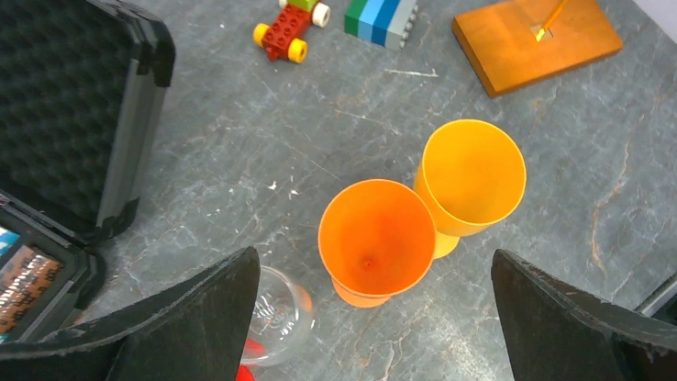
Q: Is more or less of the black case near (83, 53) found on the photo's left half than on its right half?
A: more
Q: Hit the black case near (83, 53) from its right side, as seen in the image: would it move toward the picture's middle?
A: no
